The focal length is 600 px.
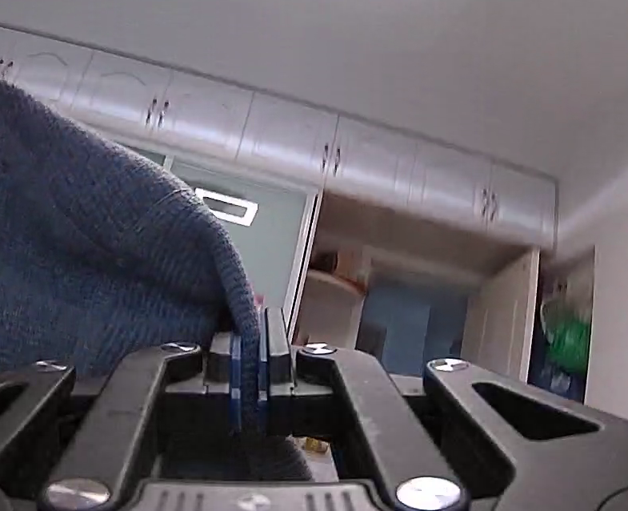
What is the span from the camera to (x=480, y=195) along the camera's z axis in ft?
9.550

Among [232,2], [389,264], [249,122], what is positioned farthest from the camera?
[389,264]

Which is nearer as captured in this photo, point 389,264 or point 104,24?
point 104,24

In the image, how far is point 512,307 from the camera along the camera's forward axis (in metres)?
2.866

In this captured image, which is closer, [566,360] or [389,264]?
[566,360]

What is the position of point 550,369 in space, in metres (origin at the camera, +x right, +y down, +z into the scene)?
(1.109, 0.554, 2.623)

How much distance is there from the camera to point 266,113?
9.020ft

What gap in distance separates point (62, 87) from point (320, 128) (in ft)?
4.101

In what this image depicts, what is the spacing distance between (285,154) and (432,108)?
73.2 centimetres

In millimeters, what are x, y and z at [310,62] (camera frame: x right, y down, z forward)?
(-11, -859, 2576)

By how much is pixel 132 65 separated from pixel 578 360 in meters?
2.504

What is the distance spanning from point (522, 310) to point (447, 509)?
9.380 ft

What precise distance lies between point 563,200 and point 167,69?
2.131 metres

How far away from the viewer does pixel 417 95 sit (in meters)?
2.673

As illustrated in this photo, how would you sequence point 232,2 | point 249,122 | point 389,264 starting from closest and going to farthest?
point 232,2 → point 249,122 → point 389,264

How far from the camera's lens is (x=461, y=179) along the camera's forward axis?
2905mm

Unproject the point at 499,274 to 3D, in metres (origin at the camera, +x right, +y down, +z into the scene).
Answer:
(1.017, 0.120, 3.179)

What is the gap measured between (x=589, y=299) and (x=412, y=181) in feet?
3.392

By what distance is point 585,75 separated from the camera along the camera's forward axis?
7.549 ft

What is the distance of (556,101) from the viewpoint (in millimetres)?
2497

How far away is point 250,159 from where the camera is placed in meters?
2.673

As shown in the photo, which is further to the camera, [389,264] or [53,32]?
[389,264]

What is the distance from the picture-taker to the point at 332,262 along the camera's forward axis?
281.8cm
